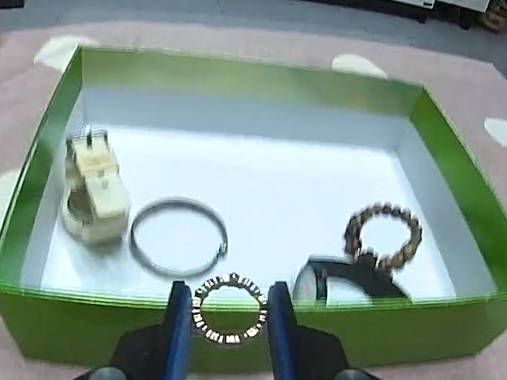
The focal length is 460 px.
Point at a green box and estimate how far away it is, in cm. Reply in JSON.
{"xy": [52, 325], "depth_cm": 17.9}
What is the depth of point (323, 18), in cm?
178.6
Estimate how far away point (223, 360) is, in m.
0.209
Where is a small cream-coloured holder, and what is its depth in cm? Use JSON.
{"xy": [98, 198], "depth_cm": 22.5}
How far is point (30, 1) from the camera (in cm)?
153.9
